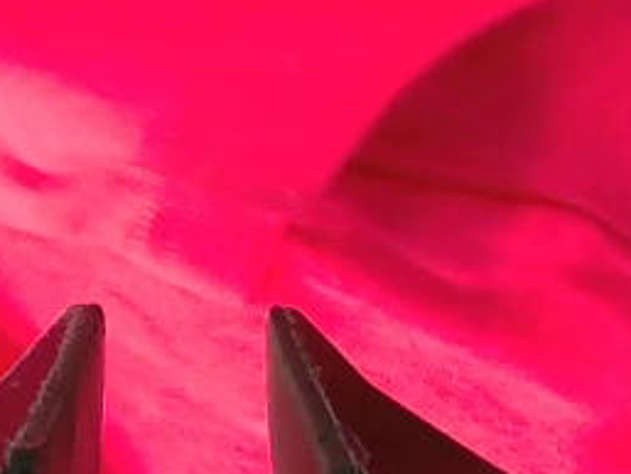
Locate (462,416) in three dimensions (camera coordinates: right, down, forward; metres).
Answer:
(0.023, 0.029, 0.160)

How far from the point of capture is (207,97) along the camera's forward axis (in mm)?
151

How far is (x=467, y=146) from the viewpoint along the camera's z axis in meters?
0.145

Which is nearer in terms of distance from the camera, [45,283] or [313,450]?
[313,450]

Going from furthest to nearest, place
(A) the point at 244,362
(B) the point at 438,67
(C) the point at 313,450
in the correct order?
(A) the point at 244,362 > (B) the point at 438,67 > (C) the point at 313,450

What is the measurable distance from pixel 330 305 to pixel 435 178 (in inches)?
1.07

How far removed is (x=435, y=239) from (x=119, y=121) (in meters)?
0.054

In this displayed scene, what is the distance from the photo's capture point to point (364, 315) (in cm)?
15.7

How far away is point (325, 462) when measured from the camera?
0.089m

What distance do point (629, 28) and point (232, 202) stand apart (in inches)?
2.52

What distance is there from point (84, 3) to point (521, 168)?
73mm

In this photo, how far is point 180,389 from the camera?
190 mm

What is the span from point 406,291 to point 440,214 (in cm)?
1.3

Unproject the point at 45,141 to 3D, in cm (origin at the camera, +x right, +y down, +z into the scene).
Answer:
(-4.7, -1.7, 16.3)

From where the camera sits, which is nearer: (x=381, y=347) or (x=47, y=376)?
(x=47, y=376)

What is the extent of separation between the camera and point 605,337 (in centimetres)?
14.5

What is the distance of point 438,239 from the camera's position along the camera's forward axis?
15.2 cm

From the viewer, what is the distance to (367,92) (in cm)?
14.3

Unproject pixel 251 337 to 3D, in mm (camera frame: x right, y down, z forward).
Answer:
(-12, 18, 175)

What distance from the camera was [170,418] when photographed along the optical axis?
19.4cm

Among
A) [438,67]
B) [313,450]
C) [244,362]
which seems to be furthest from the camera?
[244,362]

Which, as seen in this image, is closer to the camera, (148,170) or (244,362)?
(148,170)
